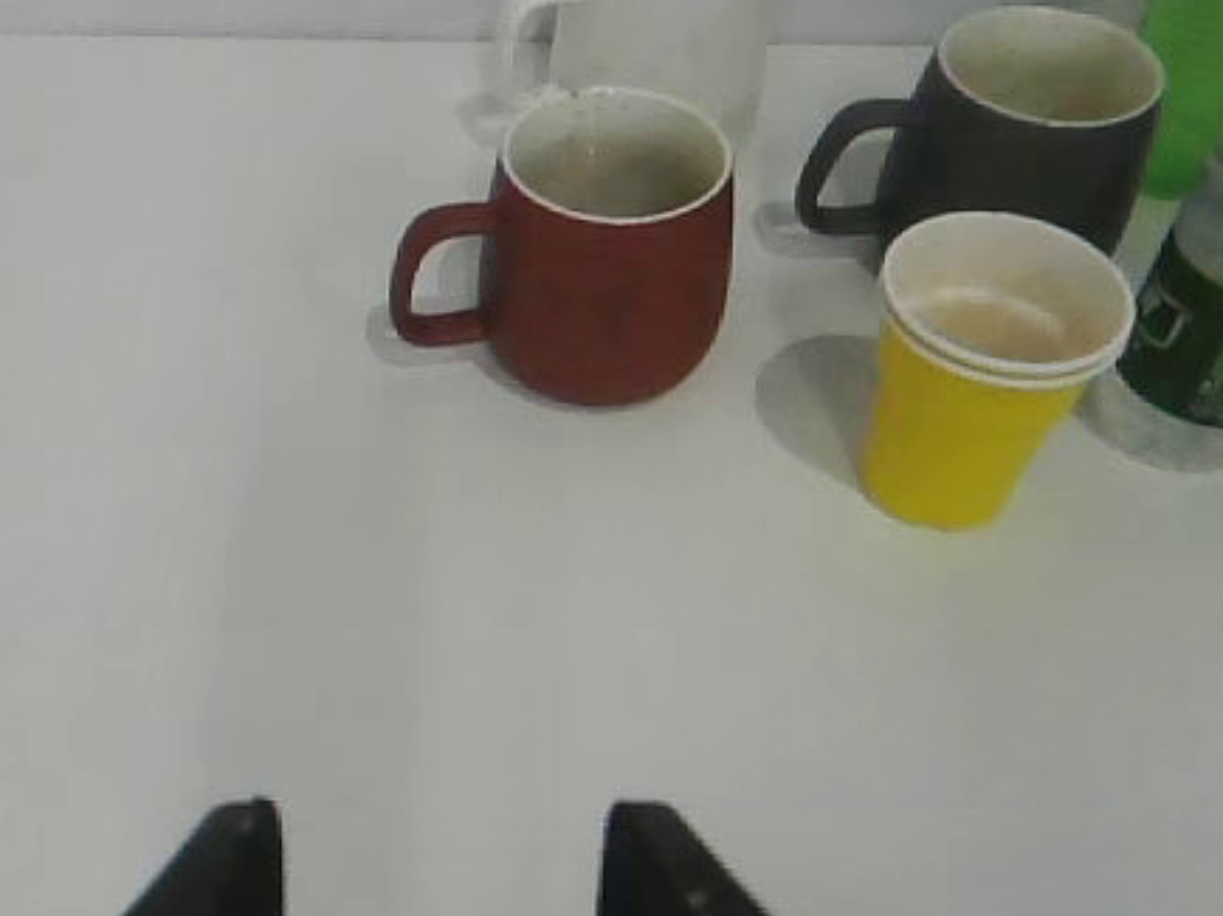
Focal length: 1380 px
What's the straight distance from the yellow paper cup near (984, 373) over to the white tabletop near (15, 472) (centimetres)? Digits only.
31.1
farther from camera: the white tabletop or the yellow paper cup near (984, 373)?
white tabletop
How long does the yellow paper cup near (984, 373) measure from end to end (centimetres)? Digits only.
9.6
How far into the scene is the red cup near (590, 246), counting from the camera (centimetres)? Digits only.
44.5
